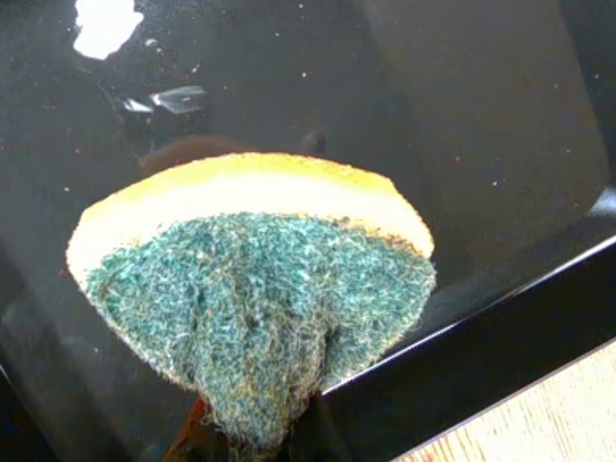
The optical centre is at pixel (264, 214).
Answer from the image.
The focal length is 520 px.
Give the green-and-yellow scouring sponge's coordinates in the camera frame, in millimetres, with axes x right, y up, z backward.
-2, -7, -74

